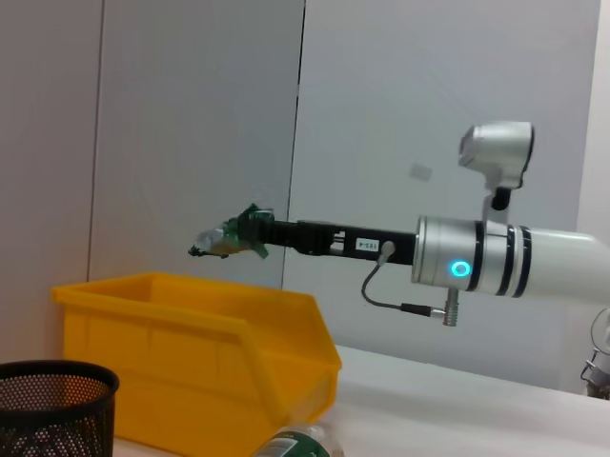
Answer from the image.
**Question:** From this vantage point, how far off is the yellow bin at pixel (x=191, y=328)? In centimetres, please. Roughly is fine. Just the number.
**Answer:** 45

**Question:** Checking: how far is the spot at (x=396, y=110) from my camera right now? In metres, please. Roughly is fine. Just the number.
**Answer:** 0.83

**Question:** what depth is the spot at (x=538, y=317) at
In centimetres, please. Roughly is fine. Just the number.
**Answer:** 78

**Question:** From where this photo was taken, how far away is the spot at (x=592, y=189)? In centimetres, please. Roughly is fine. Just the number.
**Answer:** 226

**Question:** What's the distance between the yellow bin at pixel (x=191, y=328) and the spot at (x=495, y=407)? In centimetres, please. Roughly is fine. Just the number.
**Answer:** 38

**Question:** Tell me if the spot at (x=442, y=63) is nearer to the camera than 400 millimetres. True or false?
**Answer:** False

